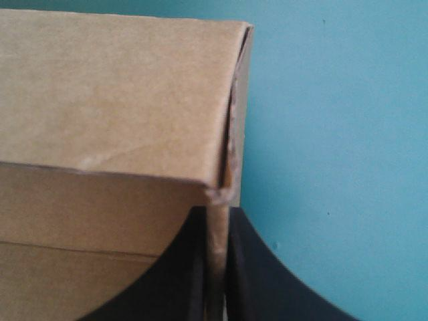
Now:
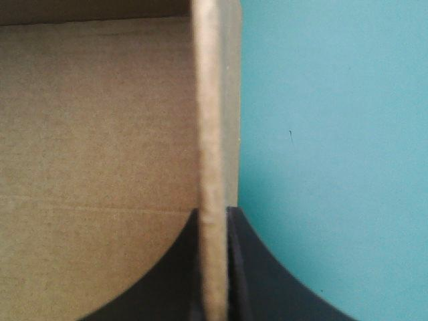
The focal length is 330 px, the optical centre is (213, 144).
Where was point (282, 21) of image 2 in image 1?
out of view
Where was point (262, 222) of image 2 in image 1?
[267, 117]
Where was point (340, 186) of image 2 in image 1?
[374, 81]
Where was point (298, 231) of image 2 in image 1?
[311, 131]
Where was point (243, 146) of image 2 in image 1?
[255, 13]
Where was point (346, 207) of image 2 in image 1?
[375, 108]
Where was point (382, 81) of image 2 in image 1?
out of view
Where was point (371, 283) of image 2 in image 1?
[387, 197]
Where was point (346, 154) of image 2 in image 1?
[389, 38]
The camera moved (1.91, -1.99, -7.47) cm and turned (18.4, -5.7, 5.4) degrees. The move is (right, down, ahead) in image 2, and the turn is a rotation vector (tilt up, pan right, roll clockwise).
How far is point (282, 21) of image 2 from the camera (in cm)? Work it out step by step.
In image 1: out of view, so can't triangulate
Depth by eye: about 36.8 cm
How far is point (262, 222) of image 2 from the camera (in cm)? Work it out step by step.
In image 1: (267, 117)
Lens distortion: small
With the camera's turn undone = (267, 117) rotated by (-18.4, 5.7, -5.4) degrees = (306, 218)
Disparity in x = 306 - 262 = 44 px
Pixels from centre = 306 - 213 = 93 px
Depth = (focal length * move right - pixels from centre * move ahead) / disparity = (330 * 1.91 - 93 * (-7.47)) / 44 = (630.3 - (-694.71)) / 44 = 1325.01 / 44 = 30.1 cm
